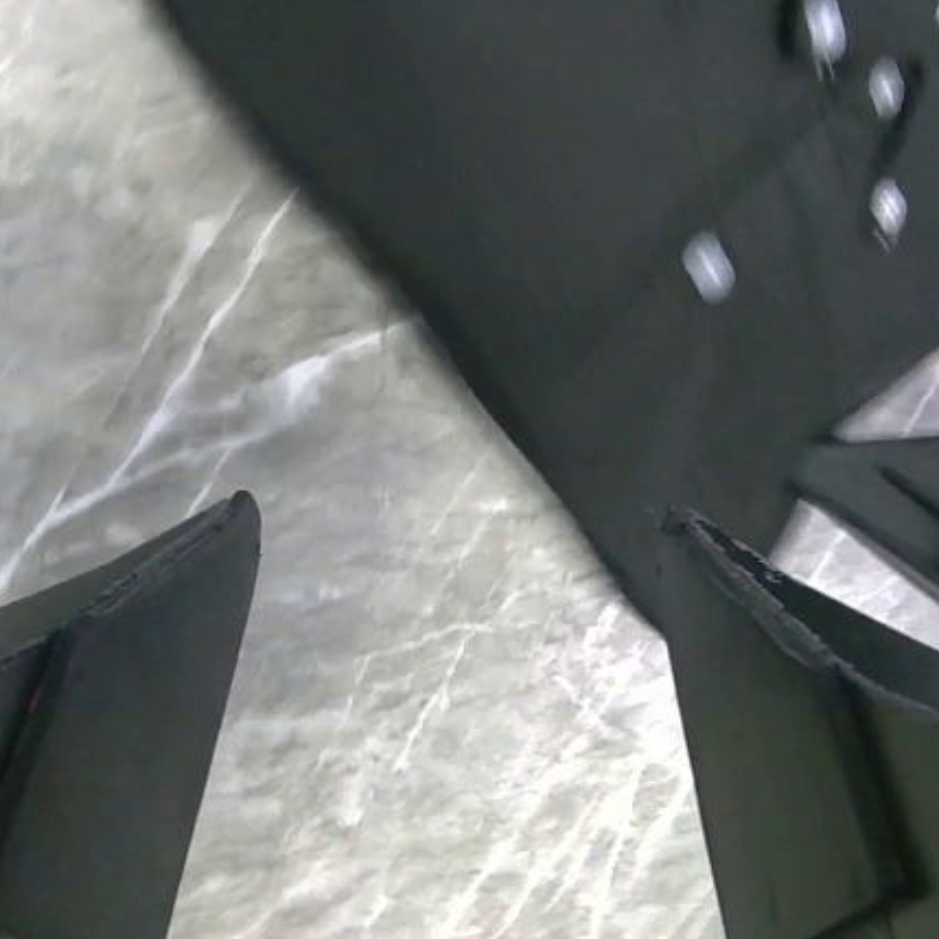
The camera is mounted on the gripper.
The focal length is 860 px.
Would pulling the white button at (821, 3) to the left bring it closer to the centre of the photo? Answer: Yes
If this photo were mirrored left to right, would the white button at (821, 3) end up on the right half? Answer: No
